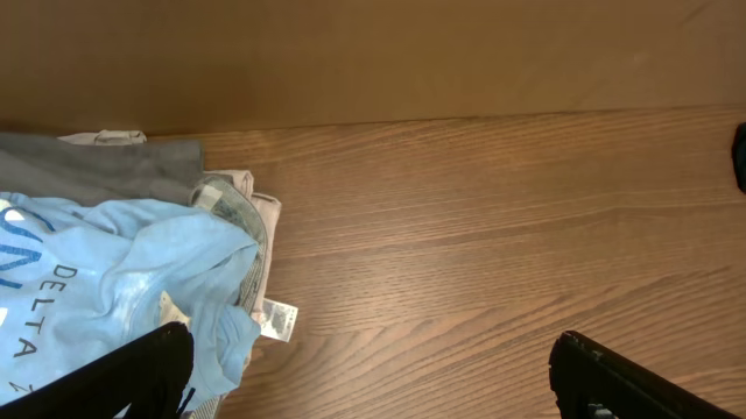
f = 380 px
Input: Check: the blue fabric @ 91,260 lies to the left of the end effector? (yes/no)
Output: Yes.
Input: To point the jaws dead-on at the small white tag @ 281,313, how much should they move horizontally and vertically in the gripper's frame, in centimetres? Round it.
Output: Left by 10 cm, down by 20 cm.
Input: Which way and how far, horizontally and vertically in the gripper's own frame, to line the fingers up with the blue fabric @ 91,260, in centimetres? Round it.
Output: Left by 21 cm, down by 9 cm.
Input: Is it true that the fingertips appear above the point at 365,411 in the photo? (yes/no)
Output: Yes.
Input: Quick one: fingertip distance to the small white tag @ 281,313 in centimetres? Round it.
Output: 33 cm.
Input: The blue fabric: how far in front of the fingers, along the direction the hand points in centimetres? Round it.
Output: 16 cm.
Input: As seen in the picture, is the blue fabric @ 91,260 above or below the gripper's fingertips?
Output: Above.
